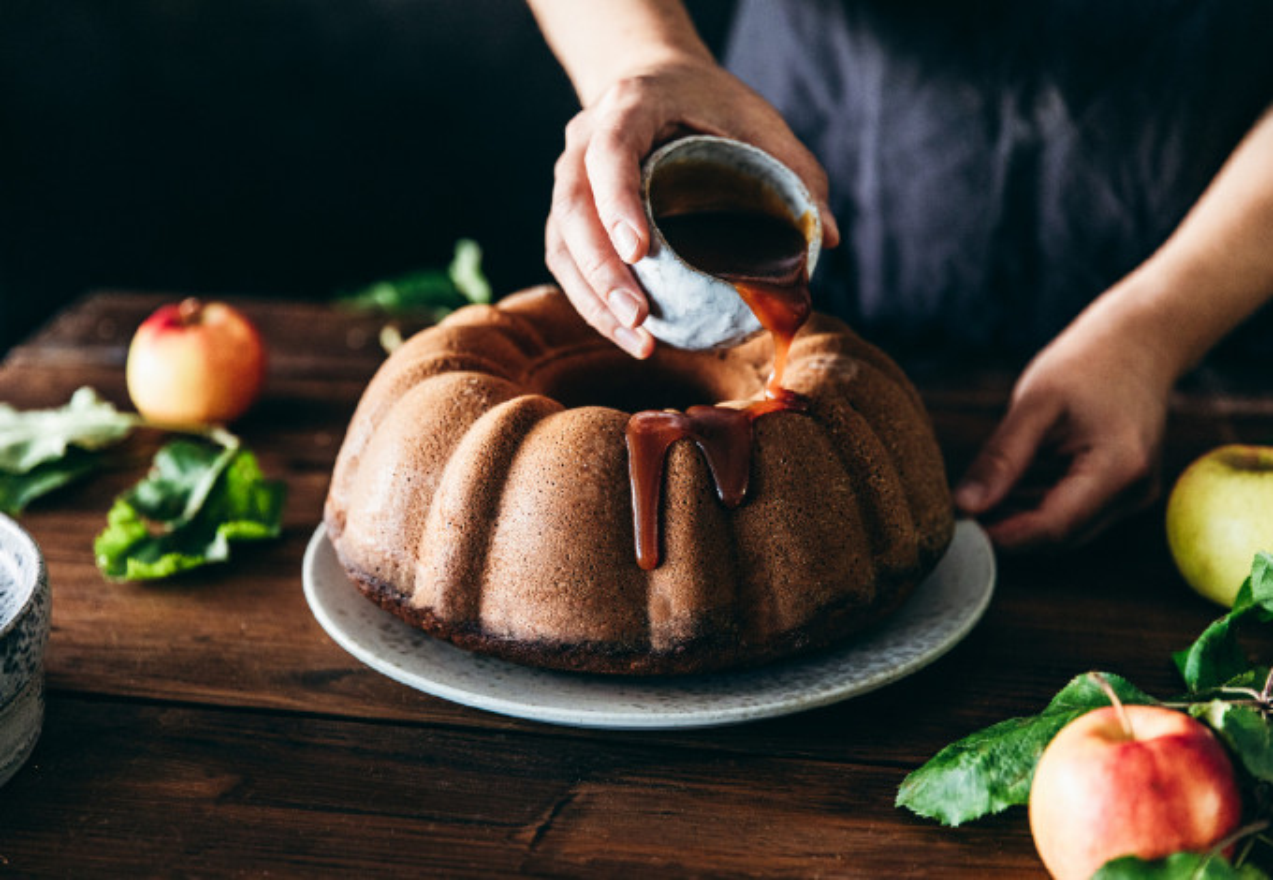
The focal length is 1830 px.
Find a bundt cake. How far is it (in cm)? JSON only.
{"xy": [555, 495], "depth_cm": 65.9}
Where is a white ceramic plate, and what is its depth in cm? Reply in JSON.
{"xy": [658, 695], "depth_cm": 65.5}
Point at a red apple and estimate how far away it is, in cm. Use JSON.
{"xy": [195, 364], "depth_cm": 89.3}
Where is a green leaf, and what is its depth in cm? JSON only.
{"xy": [1002, 757], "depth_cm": 60.3}
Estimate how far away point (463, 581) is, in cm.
66.6
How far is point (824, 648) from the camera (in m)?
0.68
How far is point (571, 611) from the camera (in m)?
0.65
